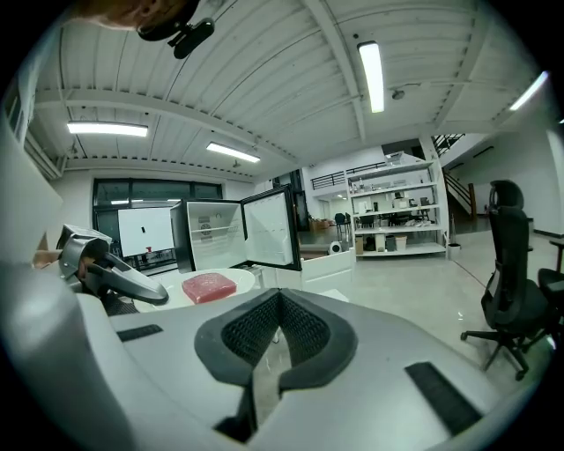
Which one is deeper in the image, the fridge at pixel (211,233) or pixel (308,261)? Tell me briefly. The fridge at pixel (211,233) is the more distant one.
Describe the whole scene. A wide-angle view looks past a grey gripper with black textured fingers into a large room with a white ribbed ceiling and bright strip lights. A reddish-pink item sits on a round white table near a small fridge, with white shelves holding assorted items further back. A black office chair stands on the shiny floor at the right, and a staircase is visible behind it.
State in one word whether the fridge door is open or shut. Open
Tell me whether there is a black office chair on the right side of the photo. Yes, there is.
